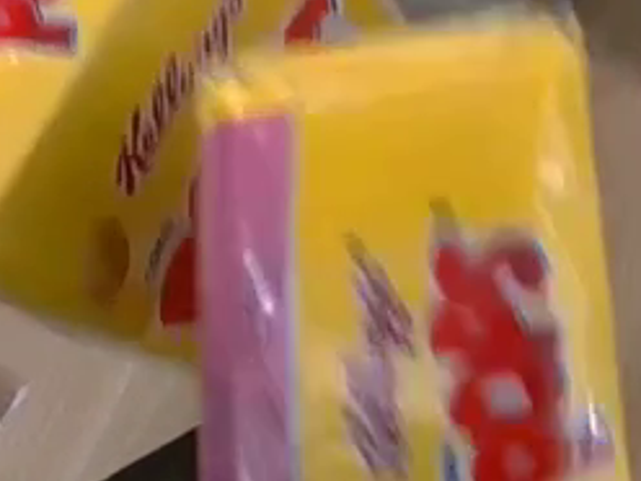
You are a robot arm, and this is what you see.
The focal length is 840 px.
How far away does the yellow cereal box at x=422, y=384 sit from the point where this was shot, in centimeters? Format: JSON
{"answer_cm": 7.2}
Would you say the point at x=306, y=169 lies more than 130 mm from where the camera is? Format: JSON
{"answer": false}
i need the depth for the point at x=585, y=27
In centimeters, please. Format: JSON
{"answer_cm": 21.4}
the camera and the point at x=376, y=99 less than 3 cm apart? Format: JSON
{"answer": false}
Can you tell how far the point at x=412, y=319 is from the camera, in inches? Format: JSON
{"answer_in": 2.9}
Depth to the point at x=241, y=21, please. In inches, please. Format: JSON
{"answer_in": 4.9}
